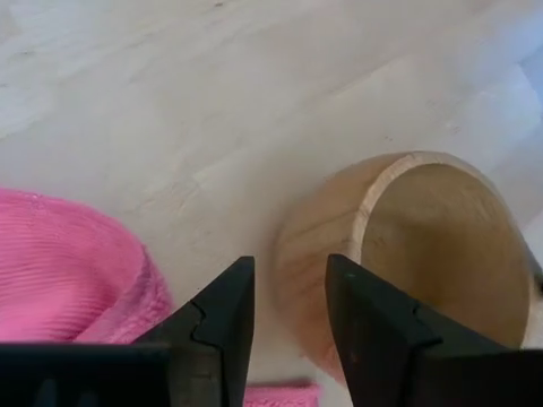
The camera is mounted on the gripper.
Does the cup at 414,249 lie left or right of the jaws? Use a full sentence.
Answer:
The cup at 414,249 lies to the gripper's right.
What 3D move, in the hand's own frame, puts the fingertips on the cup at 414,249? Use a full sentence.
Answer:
The gripper should go 2.8 inches to the right, 1.0 inches down and 2.5 inches forward.
